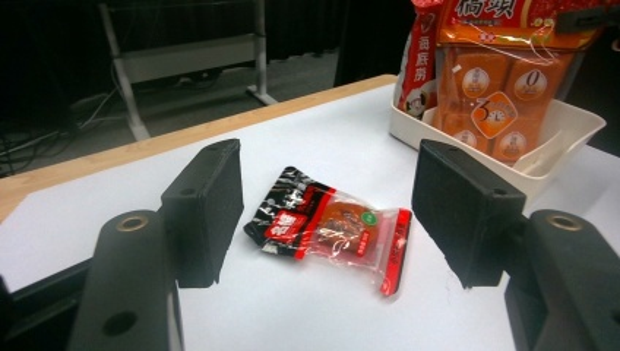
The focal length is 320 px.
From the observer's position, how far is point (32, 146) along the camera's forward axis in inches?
58.80

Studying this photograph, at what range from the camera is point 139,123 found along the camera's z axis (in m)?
1.63

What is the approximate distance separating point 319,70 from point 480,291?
240.1 cm

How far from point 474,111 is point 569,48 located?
0.12 metres

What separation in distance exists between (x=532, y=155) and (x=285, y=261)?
31.3 centimetres

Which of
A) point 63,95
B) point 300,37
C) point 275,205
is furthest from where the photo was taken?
point 300,37

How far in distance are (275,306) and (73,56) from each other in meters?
2.02

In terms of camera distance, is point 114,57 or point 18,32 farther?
point 114,57

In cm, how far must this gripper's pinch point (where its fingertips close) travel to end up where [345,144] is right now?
37.4

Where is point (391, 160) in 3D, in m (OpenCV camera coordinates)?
(0.115, -0.022, 0.451)

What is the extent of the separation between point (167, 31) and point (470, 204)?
85.21 inches

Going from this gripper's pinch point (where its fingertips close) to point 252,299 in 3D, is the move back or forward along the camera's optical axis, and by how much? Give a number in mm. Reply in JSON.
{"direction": "forward", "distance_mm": 163}

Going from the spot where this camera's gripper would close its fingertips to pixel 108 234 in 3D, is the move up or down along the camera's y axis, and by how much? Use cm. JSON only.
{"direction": "down", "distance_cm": 1.7}

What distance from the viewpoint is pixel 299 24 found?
2.46 m

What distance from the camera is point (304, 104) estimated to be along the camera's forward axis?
0.58 meters

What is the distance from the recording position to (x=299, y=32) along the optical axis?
8.217 ft

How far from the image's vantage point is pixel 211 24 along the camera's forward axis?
2.03 m

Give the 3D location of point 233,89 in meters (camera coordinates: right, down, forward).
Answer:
(-0.516, -0.578, 2.136)

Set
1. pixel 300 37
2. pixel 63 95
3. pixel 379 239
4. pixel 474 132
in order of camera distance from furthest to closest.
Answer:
1. pixel 300 37
2. pixel 63 95
3. pixel 474 132
4. pixel 379 239

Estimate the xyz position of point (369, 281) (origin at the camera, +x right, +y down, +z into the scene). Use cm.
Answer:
(5.5, 9.7, 29.2)

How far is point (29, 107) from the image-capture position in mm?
1394

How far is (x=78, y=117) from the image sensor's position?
5.533 ft

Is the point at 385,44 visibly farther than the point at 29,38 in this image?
Yes

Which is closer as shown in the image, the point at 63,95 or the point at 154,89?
the point at 63,95

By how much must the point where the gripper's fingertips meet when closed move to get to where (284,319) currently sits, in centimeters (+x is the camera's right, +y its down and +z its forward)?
(-2.6, 12.2, 15.1)

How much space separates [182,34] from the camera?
193.1cm

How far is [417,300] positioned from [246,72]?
2.36 meters
